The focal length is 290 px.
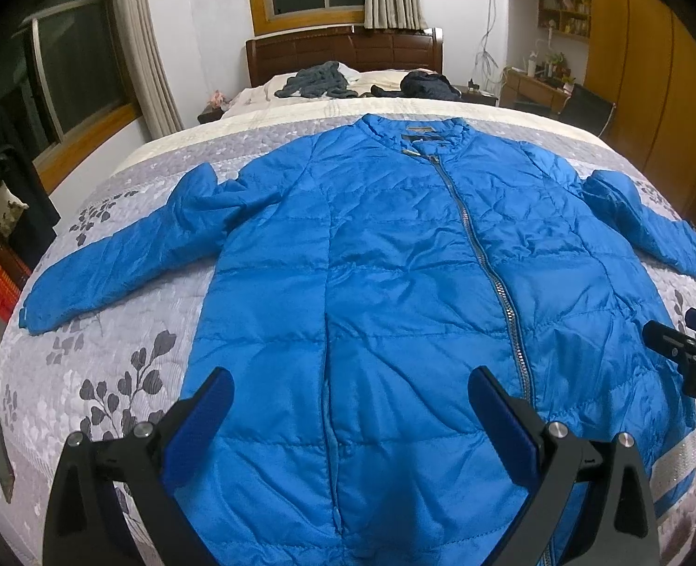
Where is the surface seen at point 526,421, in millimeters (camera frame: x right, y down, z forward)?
(54, 41, 66)

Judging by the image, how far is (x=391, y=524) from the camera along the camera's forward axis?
0.101 metres

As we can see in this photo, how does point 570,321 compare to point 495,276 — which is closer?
point 570,321

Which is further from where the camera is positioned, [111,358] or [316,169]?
[316,169]

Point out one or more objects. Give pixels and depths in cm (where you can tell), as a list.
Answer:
- blue puffer jacket (397, 275): 21.1 cm
- wooden headboard (345, 47)
- zipper (485, 266): 21.3 cm
- wide bed (132, 340): 20.5 cm

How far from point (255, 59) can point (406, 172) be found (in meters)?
2.866

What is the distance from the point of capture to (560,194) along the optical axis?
27.9cm

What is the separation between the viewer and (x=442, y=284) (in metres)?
0.202

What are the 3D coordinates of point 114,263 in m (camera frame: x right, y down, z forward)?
(-0.280, -0.026, 0.257)

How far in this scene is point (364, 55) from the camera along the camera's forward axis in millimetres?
2057

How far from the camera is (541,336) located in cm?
15.7

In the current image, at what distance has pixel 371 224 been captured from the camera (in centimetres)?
24.9

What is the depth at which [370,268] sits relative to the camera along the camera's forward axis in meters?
0.219

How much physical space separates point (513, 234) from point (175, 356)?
1.039 ft

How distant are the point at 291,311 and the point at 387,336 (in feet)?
0.218

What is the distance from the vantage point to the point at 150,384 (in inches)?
7.00

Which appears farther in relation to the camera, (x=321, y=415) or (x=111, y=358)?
(x=111, y=358)

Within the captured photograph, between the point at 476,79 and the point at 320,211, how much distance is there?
3153mm
